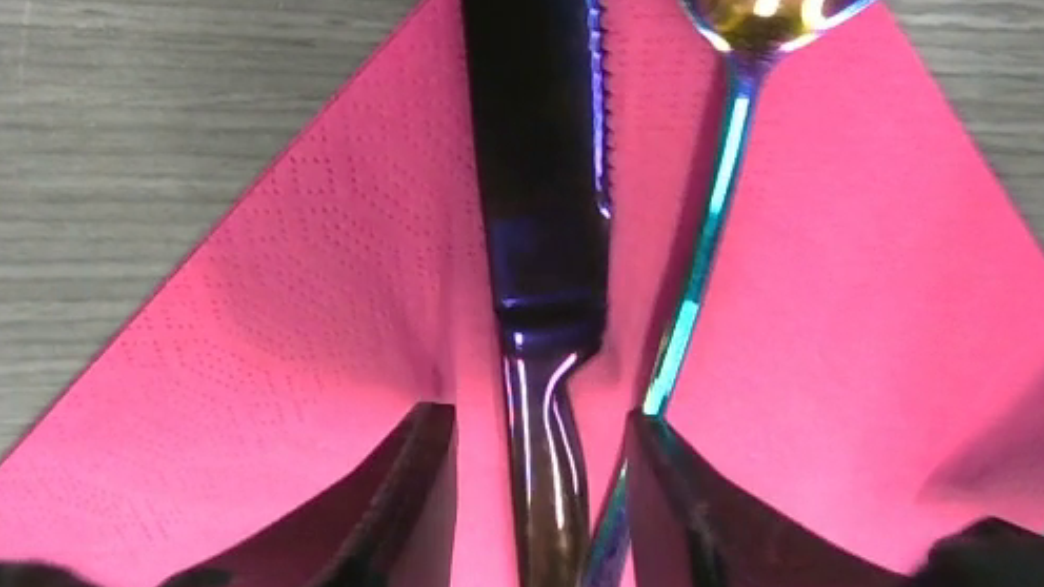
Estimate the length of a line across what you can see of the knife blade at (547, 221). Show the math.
Physical size ≈ 1.9 cm
Edges: (485, 227), (608, 217)
Apparent size = sqrt((608 - 485)^2 + (227 - 217)^2) = 123 px
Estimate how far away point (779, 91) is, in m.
0.12
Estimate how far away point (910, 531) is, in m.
0.21
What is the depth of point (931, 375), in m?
0.17
